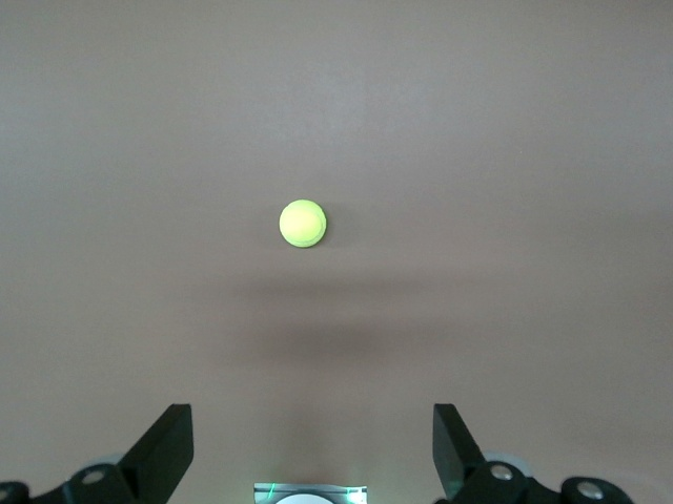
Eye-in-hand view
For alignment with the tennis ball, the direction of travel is left.
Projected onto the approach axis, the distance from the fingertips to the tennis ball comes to 39.9 centimetres.
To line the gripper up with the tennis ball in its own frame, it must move 7.3 centimetres up.
